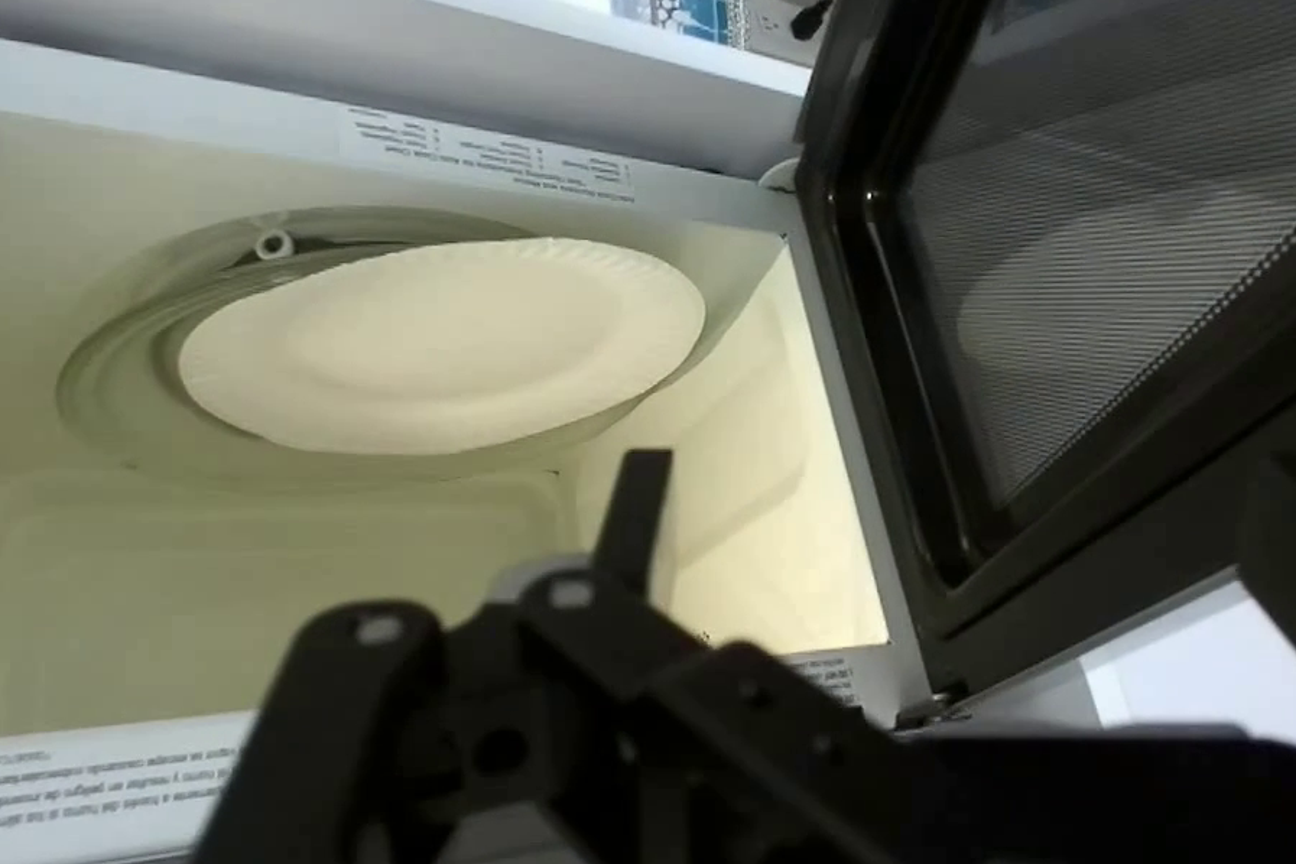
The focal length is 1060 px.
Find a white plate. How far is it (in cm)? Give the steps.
Location: (448, 346)
Edges: (179, 379), (703, 321)
Size in the image = sqrt((703 - 179)^2 + (379 - 321)^2) = 527 px
Physical size ≈ 22.9 cm
Depth = focal length * physical size / size in the image = 1060 * 22.9 / 527 = 46.1 cm
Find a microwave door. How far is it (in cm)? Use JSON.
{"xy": [1211, 143], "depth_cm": 27.3}
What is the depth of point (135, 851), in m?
0.264
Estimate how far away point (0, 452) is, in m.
0.484
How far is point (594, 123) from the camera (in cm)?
46.8
